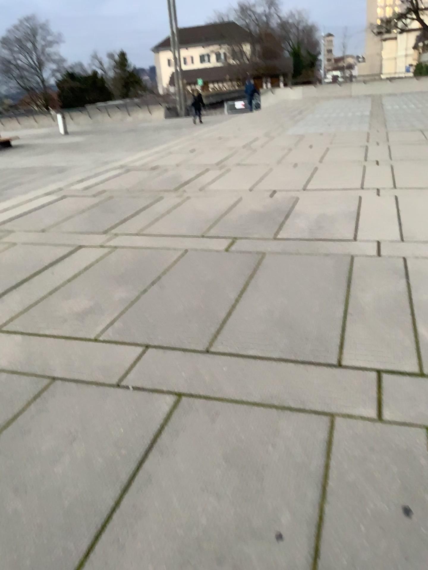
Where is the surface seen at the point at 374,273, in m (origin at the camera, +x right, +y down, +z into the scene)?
(1.25, -0.04, 3.66)

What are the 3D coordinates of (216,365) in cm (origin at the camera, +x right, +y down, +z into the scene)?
(2, 48, 264)

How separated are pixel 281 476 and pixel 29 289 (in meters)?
2.81

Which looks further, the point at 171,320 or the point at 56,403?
the point at 171,320

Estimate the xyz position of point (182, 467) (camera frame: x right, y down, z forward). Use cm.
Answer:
(-12, 78, 195)

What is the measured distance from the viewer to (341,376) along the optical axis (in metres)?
2.45

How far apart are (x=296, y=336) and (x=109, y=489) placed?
144 centimetres

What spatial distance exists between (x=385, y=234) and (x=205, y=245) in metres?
1.73

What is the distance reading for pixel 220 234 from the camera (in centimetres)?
488

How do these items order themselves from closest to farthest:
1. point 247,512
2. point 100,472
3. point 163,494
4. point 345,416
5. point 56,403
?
point 247,512
point 163,494
point 100,472
point 345,416
point 56,403

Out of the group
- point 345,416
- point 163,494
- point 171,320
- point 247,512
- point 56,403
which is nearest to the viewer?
point 247,512

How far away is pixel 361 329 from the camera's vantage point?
9.41 feet

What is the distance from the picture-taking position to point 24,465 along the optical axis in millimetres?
2029

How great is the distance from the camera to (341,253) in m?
4.13

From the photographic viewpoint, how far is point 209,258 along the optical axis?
4270 millimetres

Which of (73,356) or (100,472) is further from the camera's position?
(73,356)

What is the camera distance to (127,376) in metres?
2.61

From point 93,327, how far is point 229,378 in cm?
113

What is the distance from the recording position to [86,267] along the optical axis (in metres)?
4.28

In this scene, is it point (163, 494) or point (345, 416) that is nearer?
point (163, 494)

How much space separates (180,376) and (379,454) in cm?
109

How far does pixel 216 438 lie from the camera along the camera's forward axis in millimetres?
2092

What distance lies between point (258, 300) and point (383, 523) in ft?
6.22
